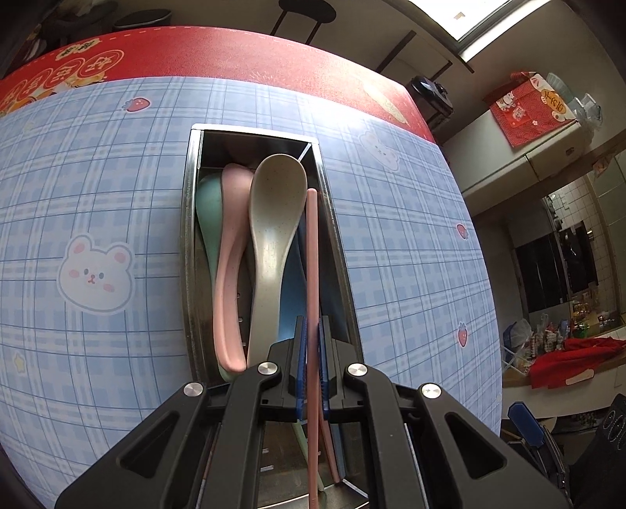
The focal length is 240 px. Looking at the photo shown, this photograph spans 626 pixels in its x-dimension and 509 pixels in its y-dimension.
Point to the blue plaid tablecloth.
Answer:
(97,175)

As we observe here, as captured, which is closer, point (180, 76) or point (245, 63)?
point (180, 76)

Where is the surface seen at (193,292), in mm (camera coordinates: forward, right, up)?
(105, -57, -15)

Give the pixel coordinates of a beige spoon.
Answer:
(274,219)

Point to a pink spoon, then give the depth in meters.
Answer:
(229, 255), 0.141 meters

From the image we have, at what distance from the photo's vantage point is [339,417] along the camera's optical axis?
6.7 centimetres

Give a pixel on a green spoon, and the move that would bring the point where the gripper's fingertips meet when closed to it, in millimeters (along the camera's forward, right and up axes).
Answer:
[207,212], offset (12, -66, 66)

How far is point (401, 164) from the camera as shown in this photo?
29.0 cm

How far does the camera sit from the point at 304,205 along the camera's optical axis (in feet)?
0.51

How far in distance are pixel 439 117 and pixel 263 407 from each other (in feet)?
4.14

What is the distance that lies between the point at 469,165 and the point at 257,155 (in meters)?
1.66

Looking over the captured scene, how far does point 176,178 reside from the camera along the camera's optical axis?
6.12 inches

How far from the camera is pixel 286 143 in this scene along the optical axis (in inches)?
6.45

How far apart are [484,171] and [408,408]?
5.499ft

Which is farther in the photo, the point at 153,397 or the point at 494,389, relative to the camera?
the point at 494,389

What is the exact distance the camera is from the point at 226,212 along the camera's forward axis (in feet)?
0.47

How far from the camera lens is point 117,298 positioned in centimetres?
11.5

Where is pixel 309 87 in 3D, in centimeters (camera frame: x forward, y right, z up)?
(26.5, -0.2, 23.3)

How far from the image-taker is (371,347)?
185mm

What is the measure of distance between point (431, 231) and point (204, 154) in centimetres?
26.1

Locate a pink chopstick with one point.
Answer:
[311, 255]

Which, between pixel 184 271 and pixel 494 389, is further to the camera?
pixel 494 389

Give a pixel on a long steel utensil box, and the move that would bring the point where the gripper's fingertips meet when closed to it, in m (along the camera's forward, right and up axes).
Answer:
(189, 235), offset (-0.018, -0.062, 0.048)
